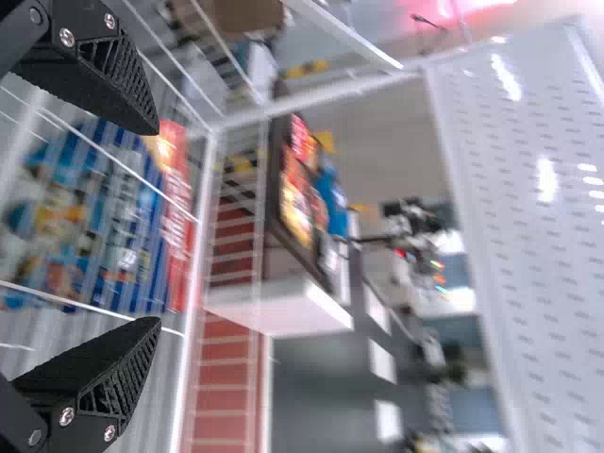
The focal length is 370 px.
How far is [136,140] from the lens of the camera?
49.0 centimetres

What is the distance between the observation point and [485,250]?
0.375 metres

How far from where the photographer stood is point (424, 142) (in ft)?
6.702

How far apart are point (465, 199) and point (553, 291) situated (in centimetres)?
12.3

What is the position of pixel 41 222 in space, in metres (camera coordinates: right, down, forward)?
(-0.328, -0.003, 0.456)

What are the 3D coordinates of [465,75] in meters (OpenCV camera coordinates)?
(0.205, -0.193, 0.475)

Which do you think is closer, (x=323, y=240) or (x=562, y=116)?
(x=562, y=116)

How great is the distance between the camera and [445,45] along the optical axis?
195.1 cm

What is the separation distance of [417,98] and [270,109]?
153.1cm

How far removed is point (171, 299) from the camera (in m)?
0.479

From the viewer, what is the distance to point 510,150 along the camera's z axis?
1.344 feet

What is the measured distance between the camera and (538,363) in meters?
0.318

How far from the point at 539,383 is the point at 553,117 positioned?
0.281 metres

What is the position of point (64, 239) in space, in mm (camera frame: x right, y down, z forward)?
(-296, 18, 453)

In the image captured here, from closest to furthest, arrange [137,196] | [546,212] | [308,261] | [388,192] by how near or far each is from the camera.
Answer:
[546,212]
[137,196]
[308,261]
[388,192]

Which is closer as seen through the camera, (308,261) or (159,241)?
(159,241)

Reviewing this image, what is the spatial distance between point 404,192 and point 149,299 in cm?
218.7

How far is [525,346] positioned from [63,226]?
1.714ft

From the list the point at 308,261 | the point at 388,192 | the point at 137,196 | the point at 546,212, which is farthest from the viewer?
the point at 388,192

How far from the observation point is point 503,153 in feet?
1.348

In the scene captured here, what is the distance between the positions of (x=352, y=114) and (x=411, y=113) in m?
0.310

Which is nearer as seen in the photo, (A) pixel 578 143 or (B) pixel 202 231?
(A) pixel 578 143

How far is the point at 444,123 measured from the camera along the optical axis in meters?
0.456
